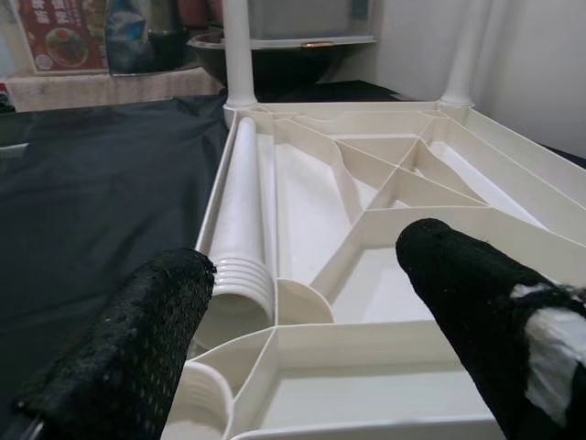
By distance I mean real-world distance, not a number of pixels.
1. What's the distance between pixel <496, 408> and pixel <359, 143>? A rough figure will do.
about 383 millimetres
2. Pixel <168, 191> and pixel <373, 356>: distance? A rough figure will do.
about 284 millimetres
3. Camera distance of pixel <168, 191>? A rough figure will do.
about 389 millimetres
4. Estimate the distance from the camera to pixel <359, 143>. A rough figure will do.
about 433 millimetres
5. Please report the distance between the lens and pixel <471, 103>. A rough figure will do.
about 563 millimetres
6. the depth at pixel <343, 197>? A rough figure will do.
about 350 millimetres
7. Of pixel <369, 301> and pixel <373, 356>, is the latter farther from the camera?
no
